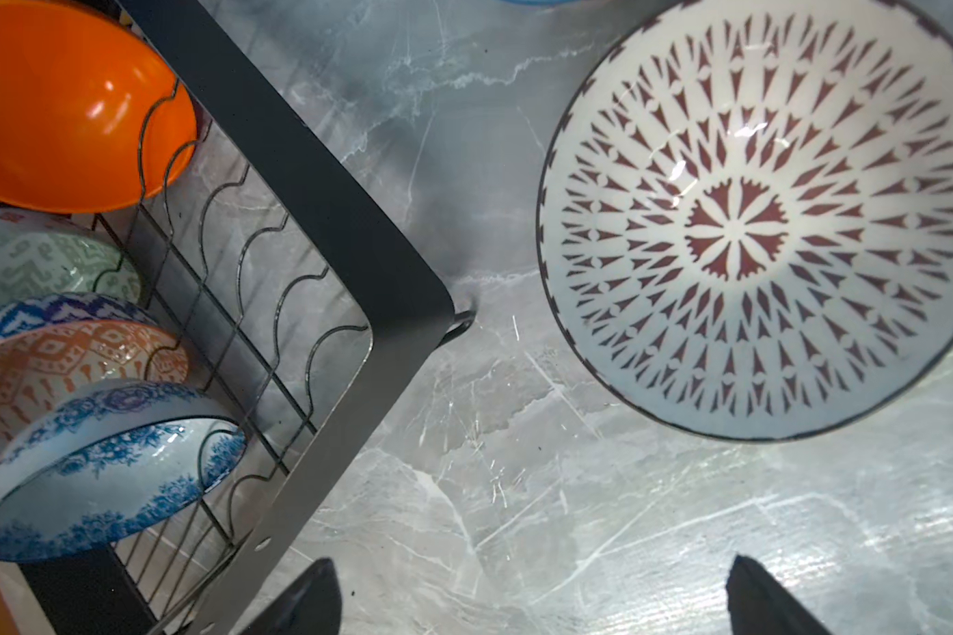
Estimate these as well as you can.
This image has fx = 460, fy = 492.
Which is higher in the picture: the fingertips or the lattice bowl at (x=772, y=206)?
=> the lattice bowl at (x=772, y=206)
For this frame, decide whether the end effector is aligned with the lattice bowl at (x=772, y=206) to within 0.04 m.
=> nope
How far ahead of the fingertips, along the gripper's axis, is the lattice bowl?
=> ~0.094 m
